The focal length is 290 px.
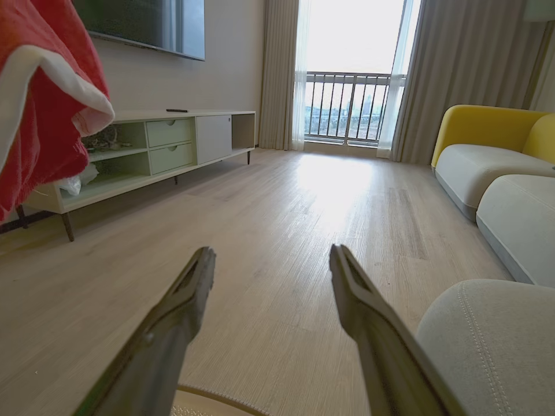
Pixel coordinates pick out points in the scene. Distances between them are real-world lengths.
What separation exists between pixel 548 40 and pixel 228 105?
9.941 ft

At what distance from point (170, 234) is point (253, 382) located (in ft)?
2.754

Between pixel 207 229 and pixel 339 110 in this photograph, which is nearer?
pixel 207 229

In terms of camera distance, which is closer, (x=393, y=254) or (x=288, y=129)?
(x=393, y=254)

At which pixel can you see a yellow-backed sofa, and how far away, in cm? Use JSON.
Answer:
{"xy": [483, 123], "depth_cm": 227.8}

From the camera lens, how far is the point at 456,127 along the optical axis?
7.811ft

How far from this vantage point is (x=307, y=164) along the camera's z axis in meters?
2.877

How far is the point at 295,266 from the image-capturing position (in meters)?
1.122

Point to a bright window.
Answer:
[350, 70]

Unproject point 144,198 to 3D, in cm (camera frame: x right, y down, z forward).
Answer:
(-81.8, -5.7, 173.6)

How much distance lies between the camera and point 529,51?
8.689ft

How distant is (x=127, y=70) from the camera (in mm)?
1679

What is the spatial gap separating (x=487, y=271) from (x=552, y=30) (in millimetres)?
2841

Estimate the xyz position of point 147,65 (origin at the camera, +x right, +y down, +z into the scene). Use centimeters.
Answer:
(-83.9, -91.8, 180.5)

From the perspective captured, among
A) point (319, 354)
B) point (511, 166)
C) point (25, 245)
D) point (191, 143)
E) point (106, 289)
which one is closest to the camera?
point (319, 354)

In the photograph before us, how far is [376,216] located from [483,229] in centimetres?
50.3

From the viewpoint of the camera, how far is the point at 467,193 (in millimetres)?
1600

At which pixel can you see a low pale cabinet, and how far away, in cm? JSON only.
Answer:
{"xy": [172, 145], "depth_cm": 165.8}

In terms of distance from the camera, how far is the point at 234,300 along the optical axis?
91.6cm

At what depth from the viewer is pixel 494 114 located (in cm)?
223.0
